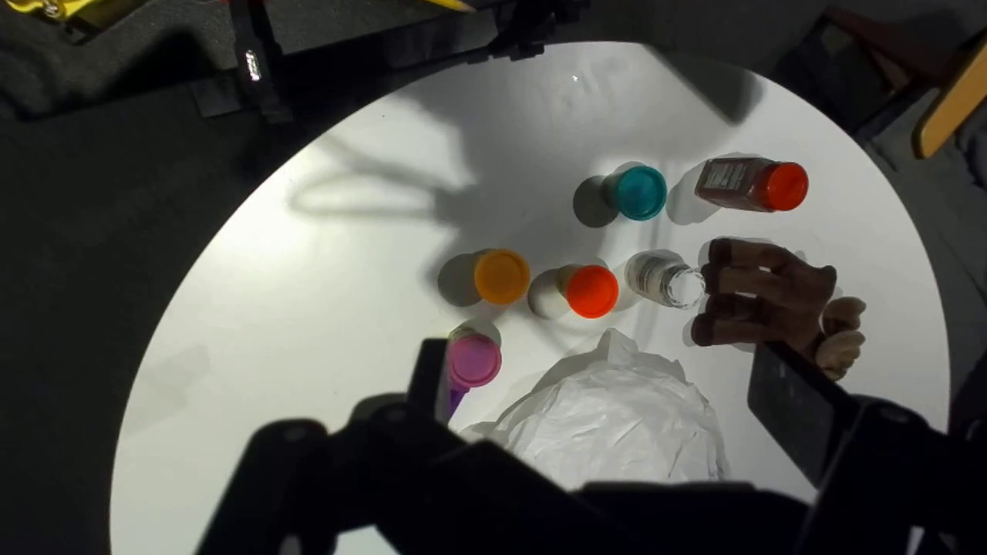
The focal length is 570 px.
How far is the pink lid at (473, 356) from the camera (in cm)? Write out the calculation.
Actual span ≈ 4.9 cm
Endpoints: (470, 334), (477, 386)
Span in pixels = √((477 − 470)² + (386 − 334)²) = 52 px
Depth = focal length × actual span / span in pixels = 570 × 4.9 / 52 = 53.7 cm
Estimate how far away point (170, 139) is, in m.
1.104
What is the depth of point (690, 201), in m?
0.599
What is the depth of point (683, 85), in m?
0.570
